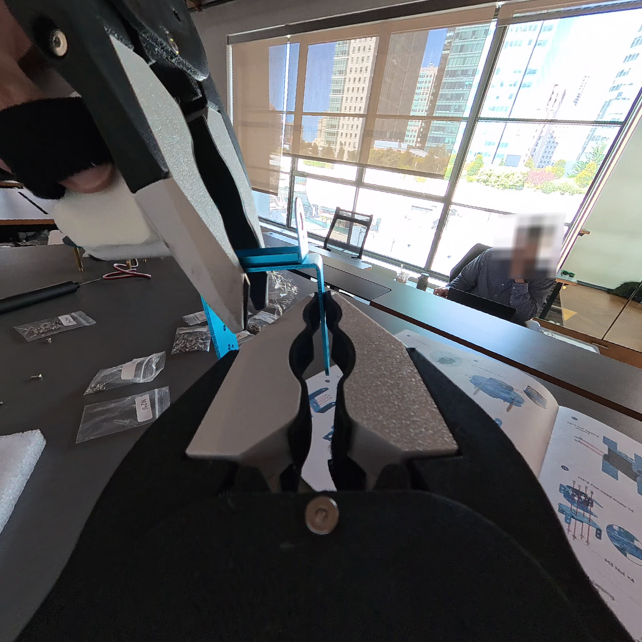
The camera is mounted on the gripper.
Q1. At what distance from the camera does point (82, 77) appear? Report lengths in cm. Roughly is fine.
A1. 8 cm

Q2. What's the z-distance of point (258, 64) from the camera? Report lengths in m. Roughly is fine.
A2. 3.99 m

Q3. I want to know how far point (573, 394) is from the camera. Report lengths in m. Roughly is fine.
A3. 0.35 m

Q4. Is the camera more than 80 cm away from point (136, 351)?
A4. No

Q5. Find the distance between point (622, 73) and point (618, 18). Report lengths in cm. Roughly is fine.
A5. 38 cm

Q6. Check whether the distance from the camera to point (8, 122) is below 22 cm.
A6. Yes

